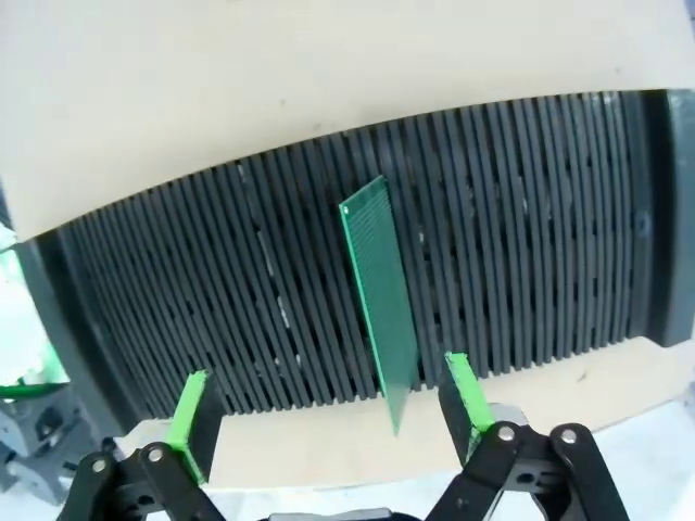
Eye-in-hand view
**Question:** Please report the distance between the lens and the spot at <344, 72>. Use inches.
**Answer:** 8 inches or so.

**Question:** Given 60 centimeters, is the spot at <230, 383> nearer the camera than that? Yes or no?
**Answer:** yes

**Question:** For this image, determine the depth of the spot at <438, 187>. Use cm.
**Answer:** The spot at <438, 187> sits about 21 centimeters away.

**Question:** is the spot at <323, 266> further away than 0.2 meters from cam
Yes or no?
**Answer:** yes

